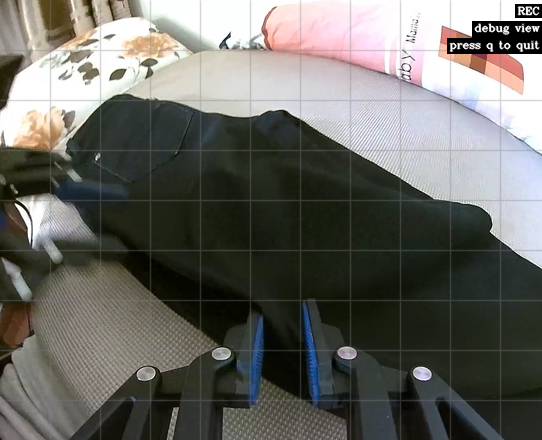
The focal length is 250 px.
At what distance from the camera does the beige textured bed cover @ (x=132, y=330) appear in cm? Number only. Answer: 15.6
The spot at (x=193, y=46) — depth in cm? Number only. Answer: 72.3
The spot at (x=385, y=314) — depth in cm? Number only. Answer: 14.5
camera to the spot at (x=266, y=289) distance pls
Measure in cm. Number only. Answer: 15.8
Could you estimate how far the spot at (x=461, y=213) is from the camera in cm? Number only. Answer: 16.0
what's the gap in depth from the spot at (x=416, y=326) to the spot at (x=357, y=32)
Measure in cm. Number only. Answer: 22.5
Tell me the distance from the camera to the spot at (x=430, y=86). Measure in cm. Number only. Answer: 34.8
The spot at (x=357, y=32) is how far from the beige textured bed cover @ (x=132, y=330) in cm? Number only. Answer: 56.2
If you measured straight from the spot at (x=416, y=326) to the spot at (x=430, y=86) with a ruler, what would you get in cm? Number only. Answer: 43.4
